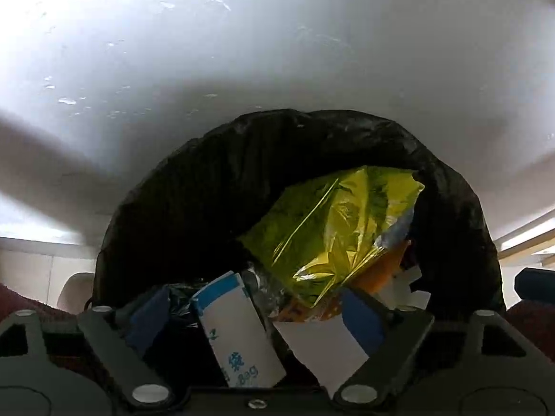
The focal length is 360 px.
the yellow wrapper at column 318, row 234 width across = 120 mm
